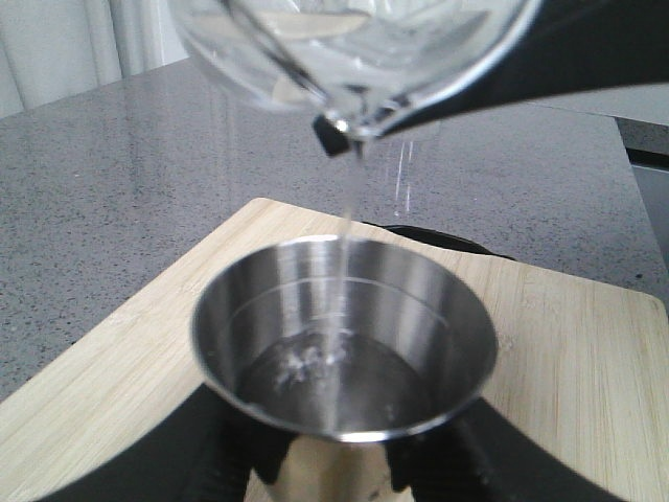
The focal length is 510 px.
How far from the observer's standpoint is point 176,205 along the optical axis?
41.0cm

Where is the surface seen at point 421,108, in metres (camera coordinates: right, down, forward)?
(0.014, -0.019, 0.082)

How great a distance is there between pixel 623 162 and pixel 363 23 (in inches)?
22.18

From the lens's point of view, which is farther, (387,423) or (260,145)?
(260,145)

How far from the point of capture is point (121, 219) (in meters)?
0.39

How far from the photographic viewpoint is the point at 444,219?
0.42 metres

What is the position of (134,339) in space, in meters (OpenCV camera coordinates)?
(-0.099, 0.054, 0.255)

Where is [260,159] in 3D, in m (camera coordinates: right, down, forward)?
(-0.072, -0.068, 0.499)

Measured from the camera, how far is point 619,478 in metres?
0.21

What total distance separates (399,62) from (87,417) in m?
0.20

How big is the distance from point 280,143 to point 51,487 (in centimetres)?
39.7

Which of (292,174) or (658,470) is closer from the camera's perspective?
(658,470)

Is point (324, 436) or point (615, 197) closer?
point (324, 436)

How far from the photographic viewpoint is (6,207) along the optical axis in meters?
0.39

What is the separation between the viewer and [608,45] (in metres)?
0.08

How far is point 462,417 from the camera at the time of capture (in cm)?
8.3

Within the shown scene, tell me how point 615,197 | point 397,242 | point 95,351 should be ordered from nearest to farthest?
point 95,351 < point 397,242 < point 615,197

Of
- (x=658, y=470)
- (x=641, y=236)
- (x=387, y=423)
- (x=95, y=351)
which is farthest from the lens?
(x=641, y=236)

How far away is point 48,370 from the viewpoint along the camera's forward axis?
23.4cm

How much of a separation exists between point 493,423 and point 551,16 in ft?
0.21

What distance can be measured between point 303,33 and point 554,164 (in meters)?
0.50

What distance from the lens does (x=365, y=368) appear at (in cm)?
11.4

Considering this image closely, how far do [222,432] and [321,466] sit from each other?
0.02m
